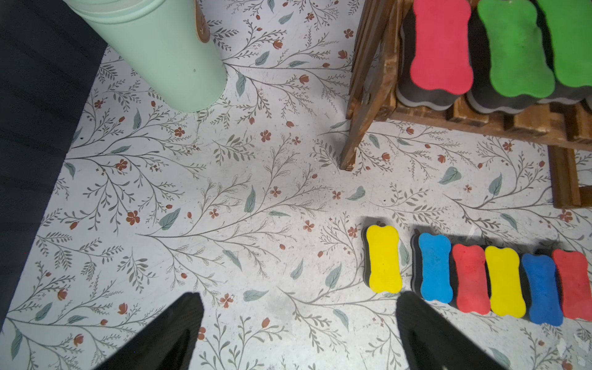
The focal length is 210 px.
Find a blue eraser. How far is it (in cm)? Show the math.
Position in the image: (434, 244)
Edges: (421, 268), (448, 267)
Size in pixels = √((448 - 421)² + (268 - 267)²) = 27 px
True size ≈ 3.1 cm
Depth = focal length · true size / size in pixels = 210 · 3.1 / 27 = 24.1 cm
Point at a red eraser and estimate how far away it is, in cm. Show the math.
Position in the image: (441, 67)
Edges: (415, 47), (468, 47)
Size in pixels = 468 - 415 = 53 px
True size ≈ 3.2 cm
Depth = focal length · true size / size in pixels = 210 · 3.2 / 53 = 12.7 cm
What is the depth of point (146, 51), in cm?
21.3
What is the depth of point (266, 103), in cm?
31.3
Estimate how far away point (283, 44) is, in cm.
33.6
